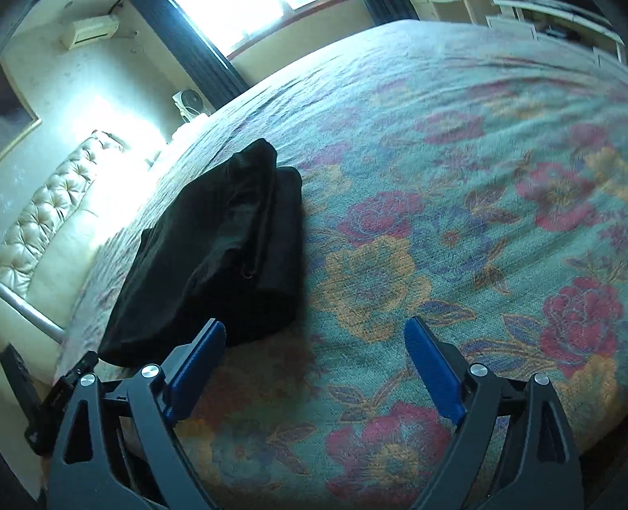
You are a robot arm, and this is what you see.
From this vantage point, how far off is the point at <267, 45>?
222.2 cm
The bedspread near <457, 192> is how far from the camera?
17.3 cm
Say how far the bedspread near <457, 192> is from the point at <220, 62>.
326.9 cm
What's the depth to the point at <370, 195>?
22.1 cm
Please tell me the depth of the point at <394, 279> as seen from the camera.
16.0 cm
At what distance from the camera does the point at <157, 309> appear?
20.1 cm
